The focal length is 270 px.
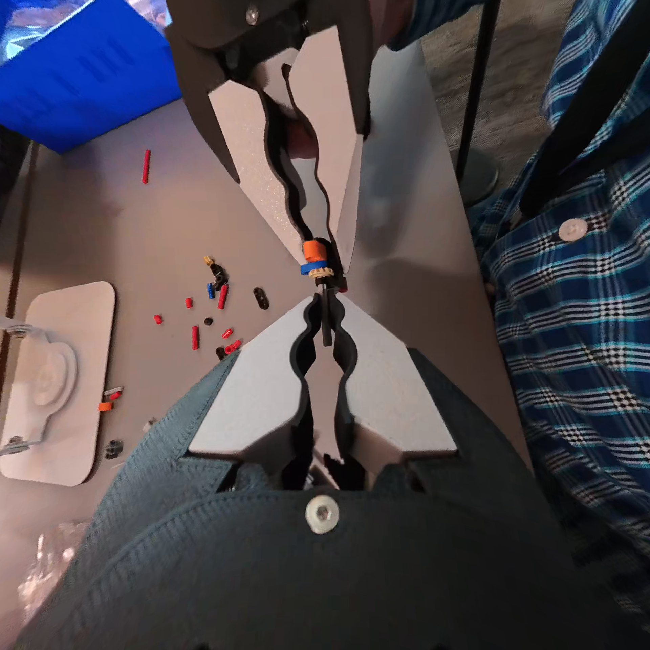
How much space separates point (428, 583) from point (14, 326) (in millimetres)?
480

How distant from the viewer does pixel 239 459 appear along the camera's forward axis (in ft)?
0.20

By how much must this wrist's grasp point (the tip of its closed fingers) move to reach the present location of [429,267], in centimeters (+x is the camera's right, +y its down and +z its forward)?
(8.0, -2.8, 5.7)

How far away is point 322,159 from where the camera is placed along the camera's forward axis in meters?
0.13

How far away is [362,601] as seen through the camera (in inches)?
1.57

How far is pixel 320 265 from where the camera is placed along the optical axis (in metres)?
0.14

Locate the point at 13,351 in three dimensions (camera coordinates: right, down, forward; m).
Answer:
(-0.425, 0.036, 0.371)

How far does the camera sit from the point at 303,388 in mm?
80

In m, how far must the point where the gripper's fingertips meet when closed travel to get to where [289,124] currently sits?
0.10

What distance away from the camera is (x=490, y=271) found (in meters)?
0.18

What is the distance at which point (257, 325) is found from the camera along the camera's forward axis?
25.0cm

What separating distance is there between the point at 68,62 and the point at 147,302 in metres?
0.28

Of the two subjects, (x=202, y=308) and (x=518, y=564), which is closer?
(x=518, y=564)

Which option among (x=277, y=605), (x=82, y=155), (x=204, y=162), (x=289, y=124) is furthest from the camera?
(x=82, y=155)

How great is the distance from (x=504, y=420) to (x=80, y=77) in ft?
1.78

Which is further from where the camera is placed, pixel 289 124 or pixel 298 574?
pixel 289 124

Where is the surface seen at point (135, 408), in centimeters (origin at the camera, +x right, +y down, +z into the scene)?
(-19.5, 8.6, 28.1)

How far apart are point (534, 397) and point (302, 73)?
0.20 metres

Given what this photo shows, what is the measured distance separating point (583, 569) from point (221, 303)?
357 millimetres

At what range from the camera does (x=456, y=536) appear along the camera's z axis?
4.6 cm

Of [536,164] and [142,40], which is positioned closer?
[536,164]

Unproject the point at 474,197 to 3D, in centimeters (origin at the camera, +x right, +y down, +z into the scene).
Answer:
(50.0, -42.6, 91.0)

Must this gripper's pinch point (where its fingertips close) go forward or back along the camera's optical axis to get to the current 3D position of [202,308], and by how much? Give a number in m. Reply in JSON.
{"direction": "forward", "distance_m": 0.123}

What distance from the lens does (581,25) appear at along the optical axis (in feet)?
0.46

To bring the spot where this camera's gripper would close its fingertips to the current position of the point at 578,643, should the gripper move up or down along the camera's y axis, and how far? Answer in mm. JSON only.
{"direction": "down", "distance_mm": 58}

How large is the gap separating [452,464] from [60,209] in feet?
1.86

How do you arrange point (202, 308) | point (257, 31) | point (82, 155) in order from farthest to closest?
point (82, 155), point (202, 308), point (257, 31)
